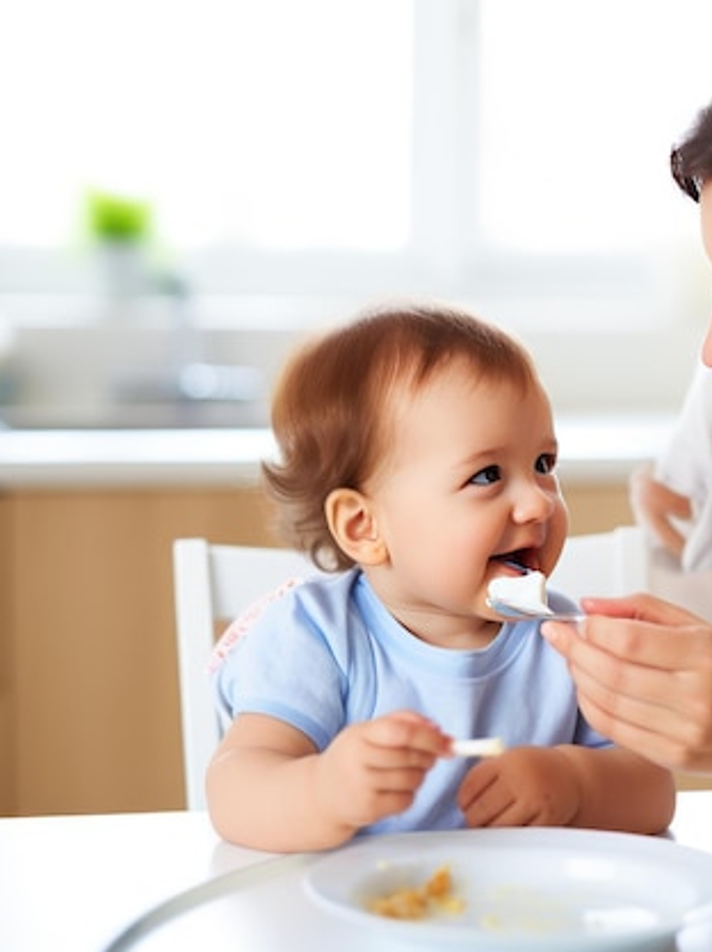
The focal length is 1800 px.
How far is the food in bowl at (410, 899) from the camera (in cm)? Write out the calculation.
Opposite edges: (371, 912), (452, 873)
True span ~ 5.0 cm
Span in the image = sqrt((452 - 371)**2 + (912 - 873)**2) = 90 px
Depth = focal length * true span / span in the image = 1800 * 5.0 / 90 = 100.0 cm
